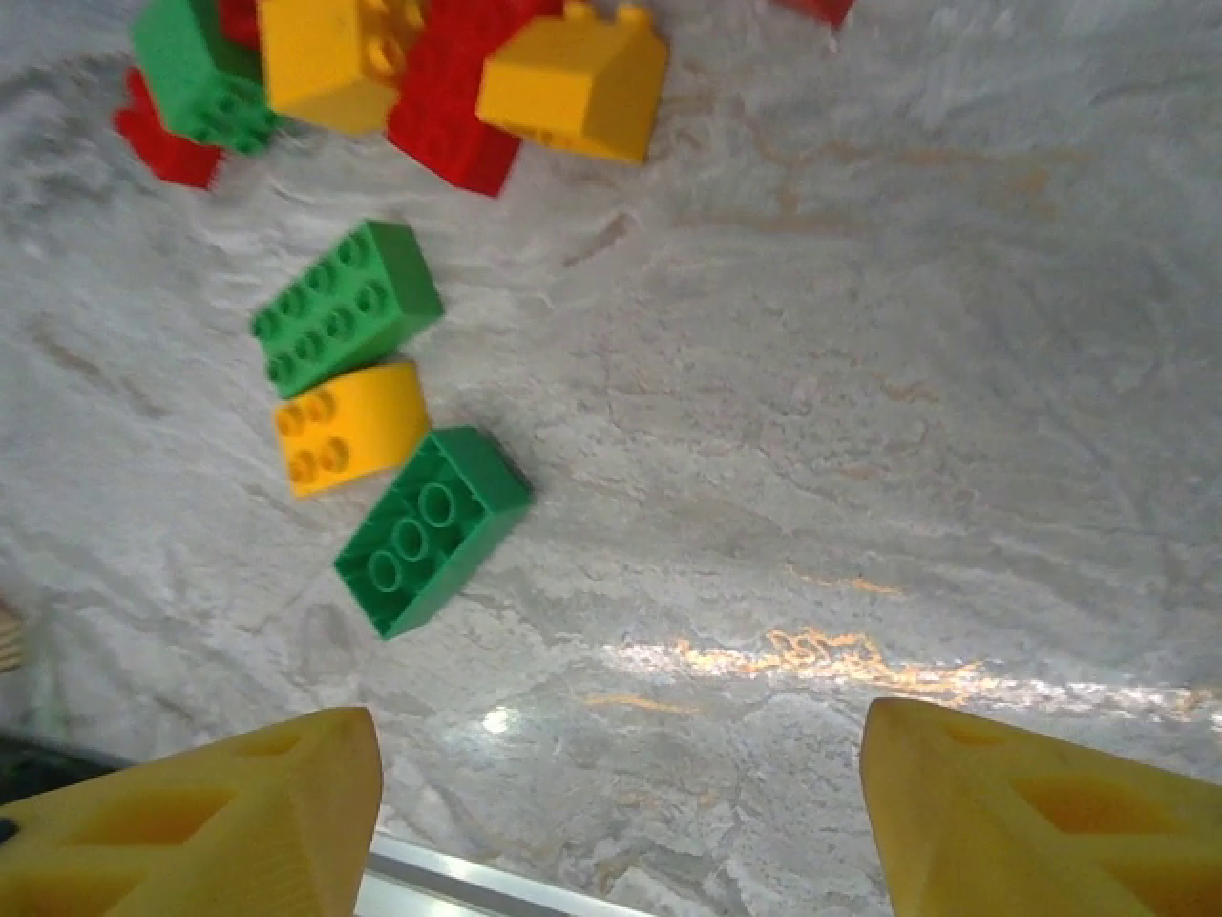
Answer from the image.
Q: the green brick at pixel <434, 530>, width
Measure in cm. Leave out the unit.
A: 3.5
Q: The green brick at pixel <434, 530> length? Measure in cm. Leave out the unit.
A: 6.9
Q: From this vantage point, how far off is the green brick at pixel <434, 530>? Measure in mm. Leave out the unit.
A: 221
